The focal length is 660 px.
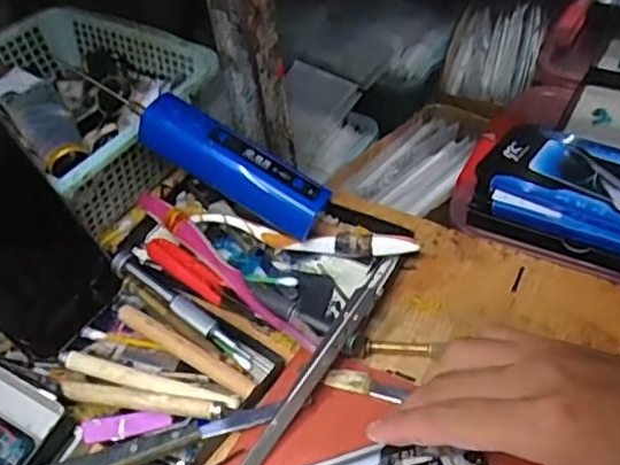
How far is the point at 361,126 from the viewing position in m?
0.700

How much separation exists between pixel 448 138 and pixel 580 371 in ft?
1.312

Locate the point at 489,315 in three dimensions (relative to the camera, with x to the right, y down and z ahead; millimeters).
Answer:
(113, 52, 404)

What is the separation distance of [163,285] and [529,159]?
0.278 metres

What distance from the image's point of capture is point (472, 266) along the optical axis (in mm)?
429

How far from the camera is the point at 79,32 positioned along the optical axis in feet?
1.830

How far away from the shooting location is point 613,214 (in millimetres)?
430

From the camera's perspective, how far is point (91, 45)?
1.828ft

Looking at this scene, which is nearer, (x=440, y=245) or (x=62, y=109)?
(x=440, y=245)

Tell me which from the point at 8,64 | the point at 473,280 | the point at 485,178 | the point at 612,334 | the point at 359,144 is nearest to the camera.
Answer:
the point at 612,334

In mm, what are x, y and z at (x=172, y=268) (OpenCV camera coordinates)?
(-88, 23, 428)

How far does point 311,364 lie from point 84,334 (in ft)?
0.490

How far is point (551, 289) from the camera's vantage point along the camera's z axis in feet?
1.343

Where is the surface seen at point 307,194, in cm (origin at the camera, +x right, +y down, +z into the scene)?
(-0.2, -2.4, 42.0)

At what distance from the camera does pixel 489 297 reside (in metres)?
0.410

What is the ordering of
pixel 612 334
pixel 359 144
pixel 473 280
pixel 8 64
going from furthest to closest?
pixel 359 144 > pixel 8 64 > pixel 473 280 > pixel 612 334

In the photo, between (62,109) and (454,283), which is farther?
(62,109)

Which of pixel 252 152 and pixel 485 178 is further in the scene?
pixel 485 178

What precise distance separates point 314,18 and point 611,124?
0.359m

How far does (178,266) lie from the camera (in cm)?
42.8

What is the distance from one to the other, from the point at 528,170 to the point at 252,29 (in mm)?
218

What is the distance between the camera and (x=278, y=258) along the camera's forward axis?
446 mm

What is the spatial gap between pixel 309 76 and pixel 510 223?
0.345 meters
